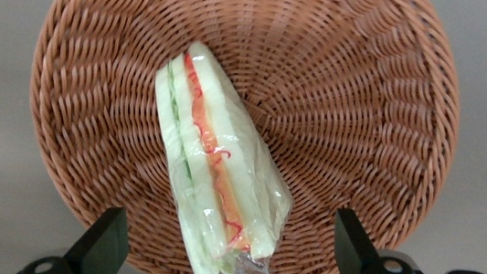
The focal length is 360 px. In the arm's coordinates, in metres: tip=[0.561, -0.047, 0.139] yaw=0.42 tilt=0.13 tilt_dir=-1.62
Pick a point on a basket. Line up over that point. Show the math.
Basket: at (349, 40)
Going straight down, the gripper lands at: (242, 172)
Offset right in the picture ≈ 0.071 m
Offset up in the picture ≈ 0.066 m
Picture right, in the arm's axes = (cos(yaw), sin(yaw)) = (cos(0.42), sin(0.42)) = (0.913, 0.408)
Picture up, in the arm's axes = (-sin(yaw), cos(yaw)) = (-0.408, 0.913)
Move = offset right × picture right + offset up × picture up = 0.071 × (0.913, 0.408) + 0.066 × (-0.408, 0.913) = (0.038, 0.089) m
Goal = tip + move = (0.561, -0.047) + (0.038, 0.089) = (0.599, 0.042) m
Length of the move = √(0.038² + 0.089²) = 0.097 m
Lined up to begin with (within 0.02 m)? 0.097 ≥ 0.02, so no
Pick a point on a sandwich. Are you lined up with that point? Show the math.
Sandwich: at (217, 178)
Going straight down, the gripper lands at: (242, 172)
Offset right in the picture ≈ -0.015 m
Offset up in the picture ≈ -0.004 m
Picture right, in the arm's axes = (cos(yaw), sin(yaw)) = (cos(0.42), sin(0.42)) = (0.913, 0.408)
Picture up, in the arm's axes = (-sin(yaw), cos(yaw)) = (-0.408, 0.913)
Move = offset right × picture right + offset up × picture up = -0.015 × (0.913, 0.408) + (-0.004) × (-0.408, 0.913) = (-0.012, -0.010) m
Goal = tip + move = (0.561, -0.047) + (-0.012, -0.010) = (0.549, -0.057) m
Length of the move = √((-0.012)² + (-0.010)²) = 0.016 m
Lined up (within 0.02 m)? 0.016 < 0.02, so yes
